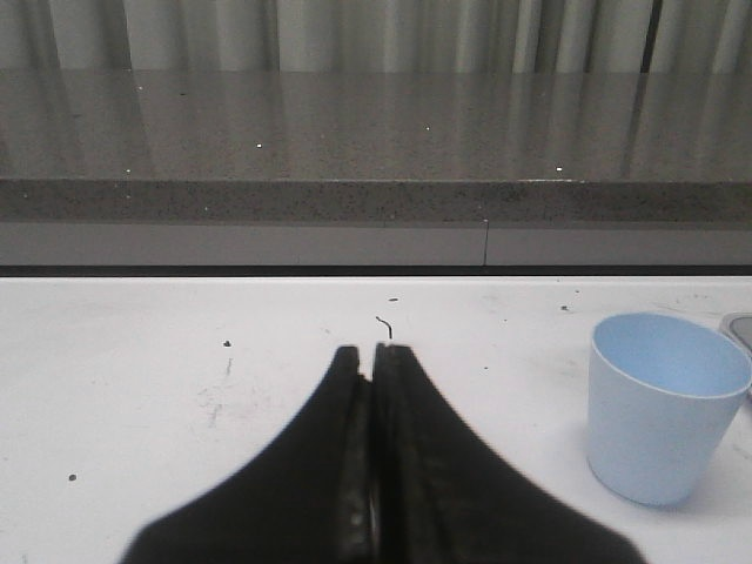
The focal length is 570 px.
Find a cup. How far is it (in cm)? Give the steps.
Pixel: (670, 378)
Edge pixels: (664, 504), (673, 317)
Size in pixels = √((673 − 664)² + (504 − 317)²) = 187 px
Physical size ≈ 9.9 cm
Distance from the camera = focal length × physical size ÷ size in pixels = 570 × 9.9 ÷ 187 = 30.2 cm
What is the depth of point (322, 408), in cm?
9.3
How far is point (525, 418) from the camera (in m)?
0.372
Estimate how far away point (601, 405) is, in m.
0.301
